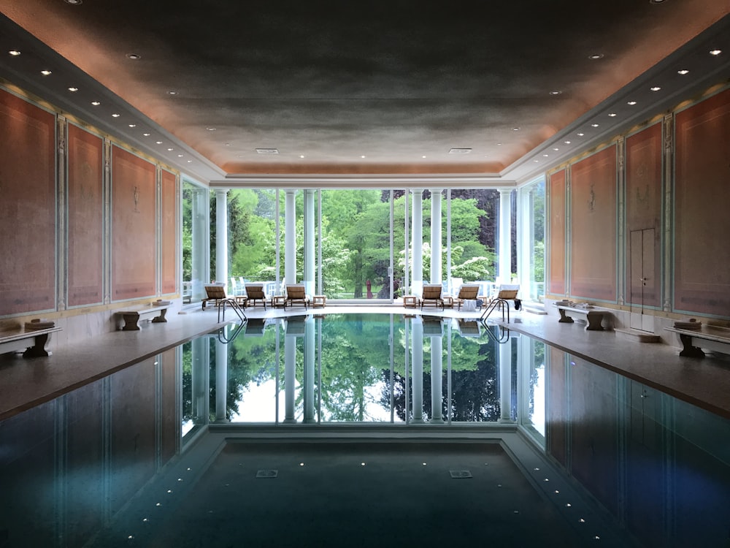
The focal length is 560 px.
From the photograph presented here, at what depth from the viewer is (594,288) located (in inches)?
489

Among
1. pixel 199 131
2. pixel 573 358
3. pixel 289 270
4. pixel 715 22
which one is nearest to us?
pixel 715 22

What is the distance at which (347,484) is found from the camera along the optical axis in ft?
11.1

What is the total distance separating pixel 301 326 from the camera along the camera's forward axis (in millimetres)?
12781

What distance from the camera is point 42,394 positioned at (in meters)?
5.41

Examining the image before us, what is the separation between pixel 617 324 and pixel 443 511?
9.39 meters

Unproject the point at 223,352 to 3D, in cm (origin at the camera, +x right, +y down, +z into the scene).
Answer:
(-220, 122, 866)

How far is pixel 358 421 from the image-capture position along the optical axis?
481cm

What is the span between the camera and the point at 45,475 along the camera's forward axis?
3500mm

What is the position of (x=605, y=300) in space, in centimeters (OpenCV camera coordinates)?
(513, 57, 1184)

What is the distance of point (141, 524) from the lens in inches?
112

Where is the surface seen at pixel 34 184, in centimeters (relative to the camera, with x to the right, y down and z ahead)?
(-510, -138, 858)

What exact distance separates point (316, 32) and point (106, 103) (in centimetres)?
404

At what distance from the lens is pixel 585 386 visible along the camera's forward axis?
19.9 feet

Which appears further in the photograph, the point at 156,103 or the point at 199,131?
the point at 199,131

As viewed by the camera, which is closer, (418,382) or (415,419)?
(415,419)

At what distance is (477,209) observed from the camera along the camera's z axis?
20109 mm

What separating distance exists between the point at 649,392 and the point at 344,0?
5.52m

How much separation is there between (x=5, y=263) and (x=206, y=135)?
677 cm

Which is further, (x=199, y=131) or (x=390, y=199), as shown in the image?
(x=390, y=199)

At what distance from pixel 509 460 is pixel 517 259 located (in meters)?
16.0

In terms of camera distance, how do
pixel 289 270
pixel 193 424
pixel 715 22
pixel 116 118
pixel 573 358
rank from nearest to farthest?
pixel 193 424
pixel 715 22
pixel 573 358
pixel 116 118
pixel 289 270

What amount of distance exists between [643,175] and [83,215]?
10298mm
